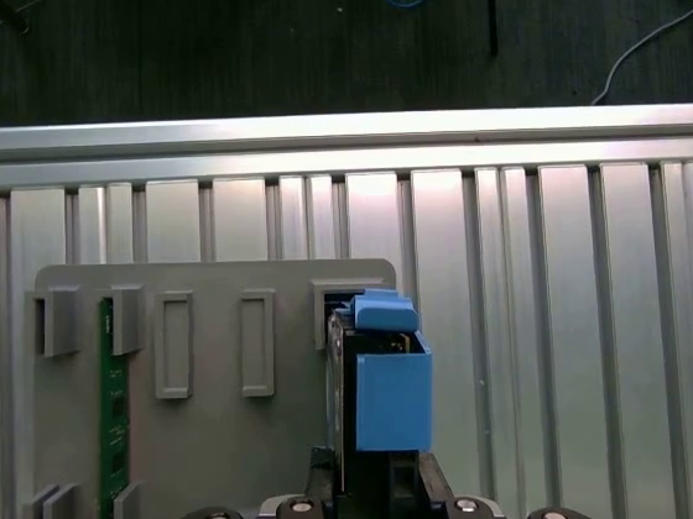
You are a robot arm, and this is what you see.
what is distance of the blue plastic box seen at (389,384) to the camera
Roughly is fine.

13cm

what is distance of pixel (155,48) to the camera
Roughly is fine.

111cm

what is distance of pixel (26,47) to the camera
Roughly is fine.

111cm

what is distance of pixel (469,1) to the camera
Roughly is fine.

117cm

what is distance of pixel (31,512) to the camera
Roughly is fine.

25cm

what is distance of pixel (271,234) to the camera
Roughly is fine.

29cm

